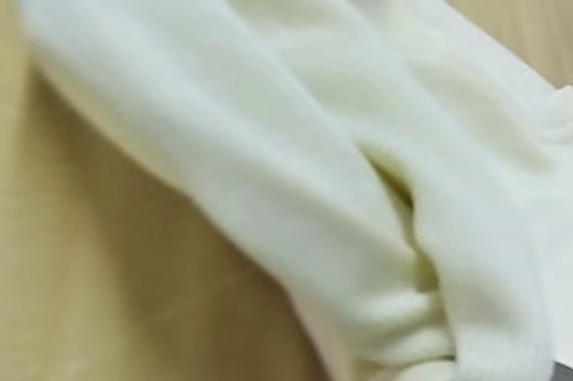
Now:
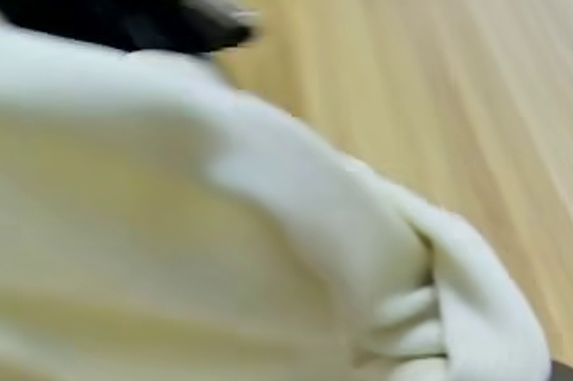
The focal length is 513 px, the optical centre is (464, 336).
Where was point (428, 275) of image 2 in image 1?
moved
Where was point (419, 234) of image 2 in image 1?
moved
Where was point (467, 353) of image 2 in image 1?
moved
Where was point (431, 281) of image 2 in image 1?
moved
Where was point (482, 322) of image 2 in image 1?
moved
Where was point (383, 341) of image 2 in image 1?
moved
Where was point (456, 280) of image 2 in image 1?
moved
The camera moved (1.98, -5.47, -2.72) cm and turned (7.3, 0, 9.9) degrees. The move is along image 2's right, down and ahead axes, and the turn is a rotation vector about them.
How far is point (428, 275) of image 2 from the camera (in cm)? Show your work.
In image 1: it moved, so can't triangulate
Estimated depth ≈ 7.3 cm
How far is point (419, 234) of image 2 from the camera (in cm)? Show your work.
In image 1: it moved, so can't triangulate
Estimated depth ≈ 7.1 cm
